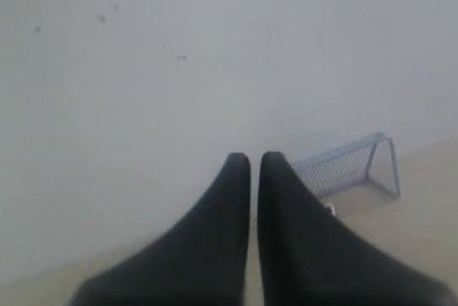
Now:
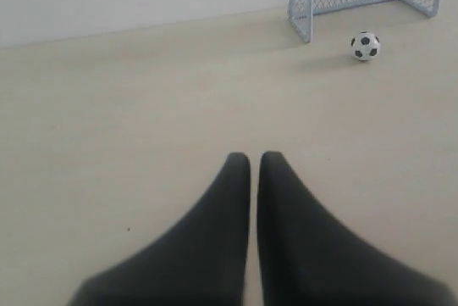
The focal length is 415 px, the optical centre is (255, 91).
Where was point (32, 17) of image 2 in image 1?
[62, 250]
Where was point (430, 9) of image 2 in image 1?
[394, 190]
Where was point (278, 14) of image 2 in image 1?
hidden
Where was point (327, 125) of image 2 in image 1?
out of view
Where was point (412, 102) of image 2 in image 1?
hidden
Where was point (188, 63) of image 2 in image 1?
hidden
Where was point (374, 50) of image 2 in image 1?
hidden
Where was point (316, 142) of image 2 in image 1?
out of view
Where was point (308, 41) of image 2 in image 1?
hidden
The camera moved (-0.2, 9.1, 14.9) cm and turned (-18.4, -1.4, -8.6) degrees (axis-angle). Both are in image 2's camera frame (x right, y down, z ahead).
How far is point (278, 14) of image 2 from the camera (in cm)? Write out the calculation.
In image 1: hidden, so can't triangulate
Depth ≈ 67.5 cm
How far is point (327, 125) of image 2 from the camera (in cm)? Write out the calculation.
In image 1: out of view, so can't triangulate
Depth ≈ 42.8 cm
